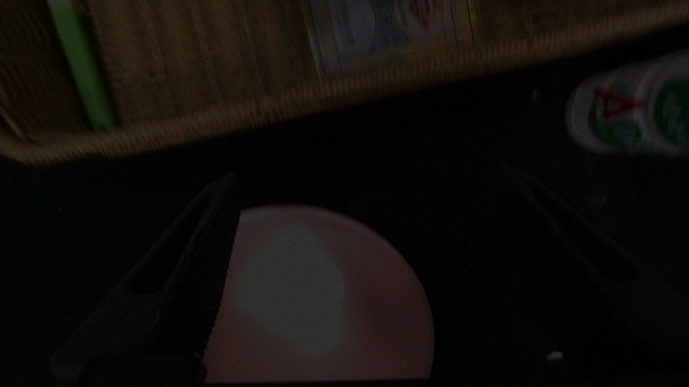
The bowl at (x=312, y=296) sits 24.4 centimeters from the camera.
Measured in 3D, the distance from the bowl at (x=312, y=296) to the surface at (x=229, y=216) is 15.0 centimeters.
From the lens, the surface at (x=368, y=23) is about 19.5 centimeters away.
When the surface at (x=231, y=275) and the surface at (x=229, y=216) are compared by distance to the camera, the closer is the surface at (x=229, y=216).
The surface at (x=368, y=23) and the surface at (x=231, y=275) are 18.3 centimeters apart.
